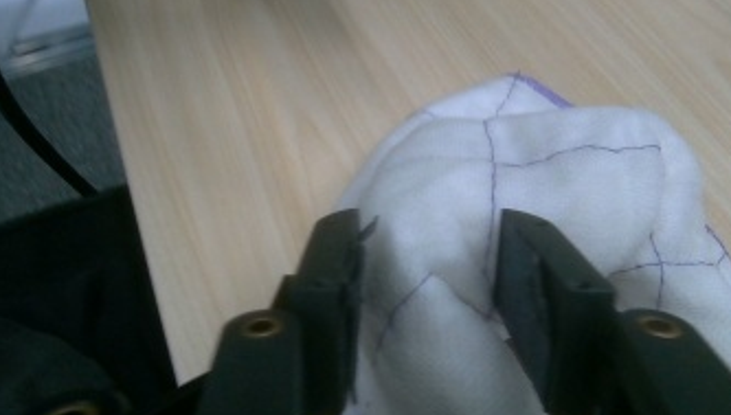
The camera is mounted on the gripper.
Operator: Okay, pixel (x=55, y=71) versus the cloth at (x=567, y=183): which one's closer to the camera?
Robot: The cloth at (x=567, y=183)
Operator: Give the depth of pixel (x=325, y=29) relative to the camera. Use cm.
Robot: Approximately 20.6 centimetres
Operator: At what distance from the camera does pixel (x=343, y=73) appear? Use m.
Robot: Approximately 0.194 metres
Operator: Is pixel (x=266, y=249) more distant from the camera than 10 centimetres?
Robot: Yes
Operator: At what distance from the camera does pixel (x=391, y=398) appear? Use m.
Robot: Approximately 0.088 metres
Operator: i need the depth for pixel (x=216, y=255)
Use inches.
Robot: Approximately 6.1 inches
